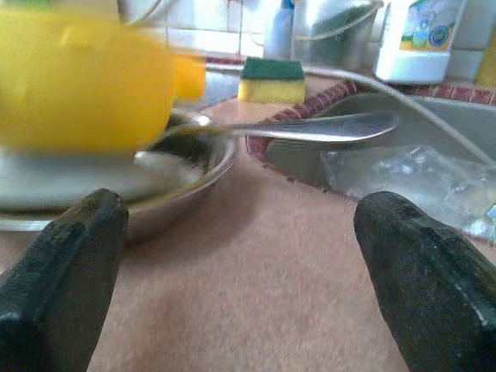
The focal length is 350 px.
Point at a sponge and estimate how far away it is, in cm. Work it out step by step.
Location: (270, 80)
Opposite edges: (241, 78), (304, 84)
Apparent size = sqrt((304 - 241)^2 + (84 - 78)^2) = 63 px
Real size: about 6.4 cm
Depth = focal length * real size / apparent size = 350 * 6.4 / 63 = 35.6 cm
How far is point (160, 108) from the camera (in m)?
0.146
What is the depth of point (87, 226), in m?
0.073
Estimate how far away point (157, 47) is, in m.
0.136
